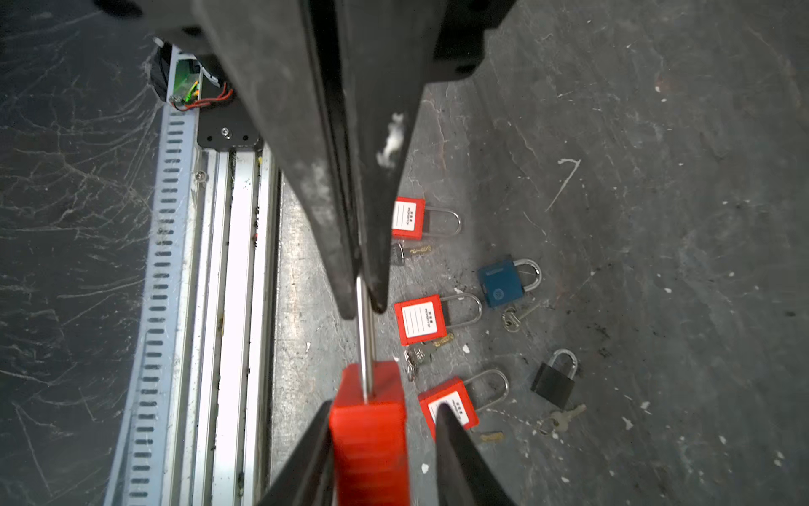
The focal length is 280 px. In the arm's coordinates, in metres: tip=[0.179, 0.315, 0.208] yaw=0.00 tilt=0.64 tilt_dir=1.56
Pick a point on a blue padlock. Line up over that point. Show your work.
Blue padlock: at (502, 285)
Spot straight below the gripper: (383, 416)
Error right in the picture ≈ 0.119 m
Error up in the picture ≈ 0.052 m
Picture right, in the arm's axes = (cos(yaw), sin(yaw)) = (cos(0.00), sin(0.00)) = (1.000, 0.000)
Picture up, in the arm's axes = (-sin(yaw), cos(yaw)) = (0.000, 1.000)
Move = error right × picture right + error up × picture up = 0.119 × (1.000, 0.000) + 0.052 × (0.000, 1.000) = (0.119, 0.052) m
Target = tip + move = (0.179, 0.315) + (0.119, 0.052) = (0.298, 0.367) m
Length of the move = √(0.119² + 0.052²) = 0.130 m
Lined up before the move (within 0.02 m)? 0.130 ≥ 0.02, so no
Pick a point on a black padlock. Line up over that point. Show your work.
Black padlock: at (553, 380)
Spot straight below the gripper: (383, 416)
Error right in the picture ≈ 0.165 m
Error up in the picture ≈ -0.033 m, ignoring height (the point only appears above the landing spot because of the viewpoint)
Picture right, in the arm's axes = (cos(yaw), sin(yaw)) = (cos(0.00), sin(0.00)) = (1.000, 0.000)
Picture up, in the arm's axes = (-sin(yaw), cos(yaw)) = (0.000, 1.000)
Move = error right × picture right + error up × picture up = 0.165 × (1.000, 0.000) + (-0.033) × (0.000, 1.000) = (0.165, -0.033) m
Target = tip + move = (0.179, 0.315) + (0.165, -0.033) = (0.344, 0.282) m
Length of the move = √(0.165² + (-0.033)²) = 0.168 m
Lined up before the move (within 0.02 m)? 0.168 ≥ 0.02, so no
